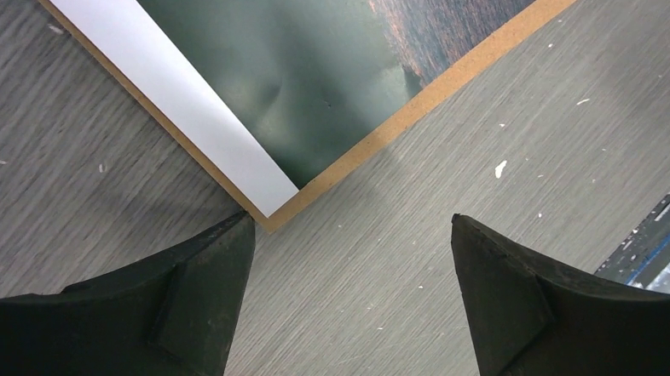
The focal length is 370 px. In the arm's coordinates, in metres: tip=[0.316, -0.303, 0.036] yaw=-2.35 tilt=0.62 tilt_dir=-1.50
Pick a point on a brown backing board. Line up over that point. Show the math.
Brown backing board: pixel (550, 5)
Going straight down, the gripper lands at: (334, 198)
Error right in the picture ≈ 0.102 m
Error up in the picture ≈ 0.079 m
Picture right, in the arm's axes = (cos(yaw), sin(yaw)) = (cos(-2.35), sin(-2.35)) = (-0.703, -0.711)
Picture up, in the arm's axes = (-sin(yaw), cos(yaw)) = (0.711, -0.703)
Move = error right × picture right + error up × picture up = 0.102 × (-0.703, -0.711) + 0.079 × (0.711, -0.703) = (-0.016, -0.128) m
Target = tip + move = (0.316, -0.303) + (-0.016, -0.128) = (0.300, -0.431) m
Distance to move = √((-0.016)² + (-0.128)²) = 0.129 m
Lined up before moving (within 0.02 m)? 0.129 ≥ 0.02, so no
